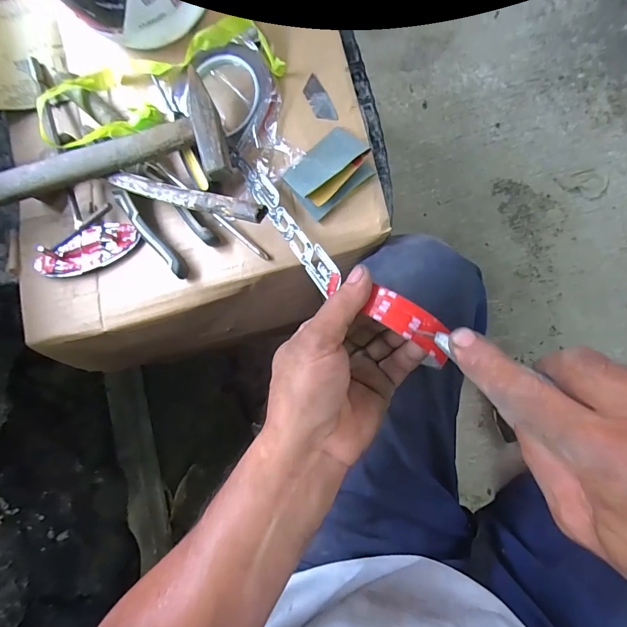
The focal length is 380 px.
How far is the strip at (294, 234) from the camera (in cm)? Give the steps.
Endpoints: (251, 169), (336, 290)
Physical size ≈ 12.6 cm
Size in pixels = √((336 − 251)² + (290 − 169)²) = 148 px
Distance from the camera = focal length × physical size ÷ size in pixels = 380 × 12.6 ÷ 148 = 32.4 cm
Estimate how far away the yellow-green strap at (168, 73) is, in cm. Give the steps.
Endpoints: (39, 128), (268, 42)
Physical size ≈ 24.9 cm
Size in pixels = √((268 − 39)² + (128 − 42)²) = 245 px
Distance from the camera = focal length × physical size ÷ size in pixels = 380 × 24.9 ÷ 245 = 38.6 cm
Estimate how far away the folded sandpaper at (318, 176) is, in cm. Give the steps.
Endpoints: (298, 200), (365, 142)
Physical size ≈ 7.9 cm
Size in pixels = √((365 − 298)² + (200 − 142)²) = 89 px
Distance from the camera = focal length × physical size ÷ size in pixels = 380 × 7.9 ÷ 89 = 33.7 cm
